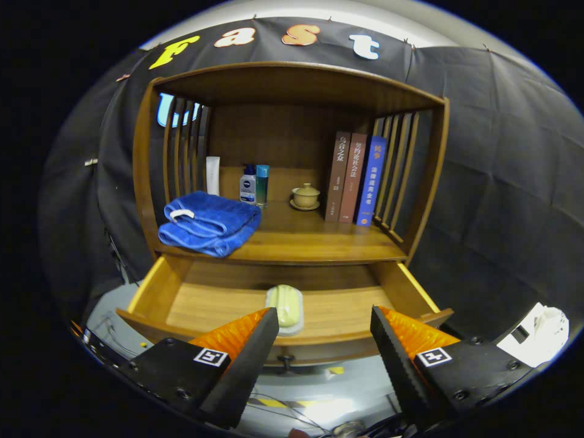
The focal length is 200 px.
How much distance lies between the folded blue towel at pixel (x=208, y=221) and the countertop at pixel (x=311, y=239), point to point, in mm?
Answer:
213 millimetres
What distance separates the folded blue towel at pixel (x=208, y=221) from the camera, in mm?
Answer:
357 millimetres
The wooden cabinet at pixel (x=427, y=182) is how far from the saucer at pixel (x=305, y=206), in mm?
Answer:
344 millimetres
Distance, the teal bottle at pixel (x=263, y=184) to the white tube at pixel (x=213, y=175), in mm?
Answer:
153 millimetres
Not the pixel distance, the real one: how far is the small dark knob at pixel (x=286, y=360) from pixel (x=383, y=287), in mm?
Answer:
293 millimetres
